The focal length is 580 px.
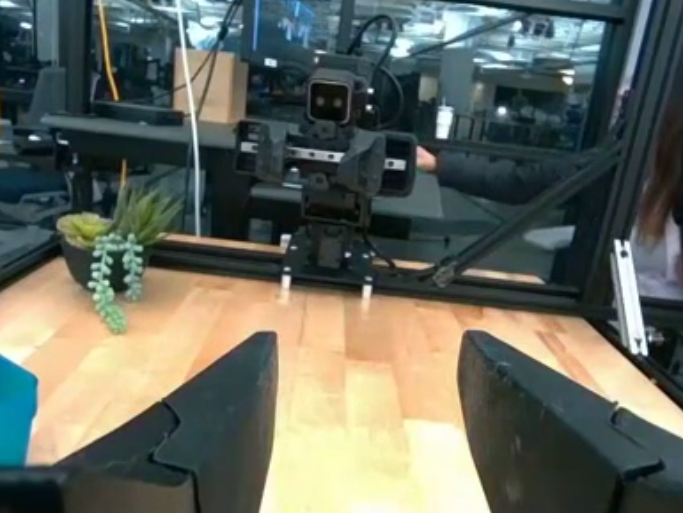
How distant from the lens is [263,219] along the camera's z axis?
3.459 feet

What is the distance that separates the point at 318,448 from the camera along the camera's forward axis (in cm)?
41.9

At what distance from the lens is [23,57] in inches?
123.41

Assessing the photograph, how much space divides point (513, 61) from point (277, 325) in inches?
128.71

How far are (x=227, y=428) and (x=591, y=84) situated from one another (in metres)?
3.90

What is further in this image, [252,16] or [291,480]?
[252,16]

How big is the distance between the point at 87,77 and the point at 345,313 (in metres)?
0.78

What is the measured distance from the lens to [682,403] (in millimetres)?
576

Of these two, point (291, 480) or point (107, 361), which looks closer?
point (291, 480)

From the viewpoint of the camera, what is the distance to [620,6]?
339.9 centimetres

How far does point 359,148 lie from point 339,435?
273 mm

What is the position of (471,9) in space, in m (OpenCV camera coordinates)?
(0.753, -1.441, 3.378)

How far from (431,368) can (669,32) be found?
0.48 metres

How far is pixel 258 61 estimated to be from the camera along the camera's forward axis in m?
1.20

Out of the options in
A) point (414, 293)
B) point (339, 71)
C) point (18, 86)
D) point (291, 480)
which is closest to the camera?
point (291, 480)

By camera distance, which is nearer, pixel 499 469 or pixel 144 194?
pixel 499 469

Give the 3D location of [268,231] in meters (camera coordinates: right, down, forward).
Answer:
(-0.136, -0.046, 1.063)

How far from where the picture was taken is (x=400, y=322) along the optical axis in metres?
0.67

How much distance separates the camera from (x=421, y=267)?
85.0 centimetres

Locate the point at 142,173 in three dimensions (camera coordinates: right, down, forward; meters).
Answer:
(-0.393, -0.164, 1.119)

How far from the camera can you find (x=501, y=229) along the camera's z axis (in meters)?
0.76

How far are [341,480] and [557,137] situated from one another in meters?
3.55

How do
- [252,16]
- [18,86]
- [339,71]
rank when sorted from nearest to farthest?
[339,71]
[252,16]
[18,86]
